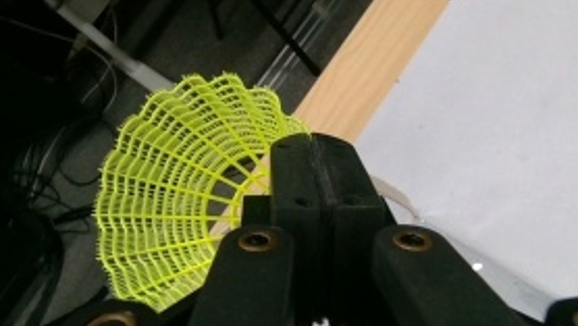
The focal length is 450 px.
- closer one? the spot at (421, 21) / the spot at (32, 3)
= spot at (421, 21)
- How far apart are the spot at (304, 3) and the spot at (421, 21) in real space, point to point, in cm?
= 102.8
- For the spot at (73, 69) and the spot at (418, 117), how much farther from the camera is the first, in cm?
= 139.7
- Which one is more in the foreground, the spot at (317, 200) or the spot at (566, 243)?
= spot at (317, 200)
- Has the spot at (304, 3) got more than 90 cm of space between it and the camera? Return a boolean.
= true
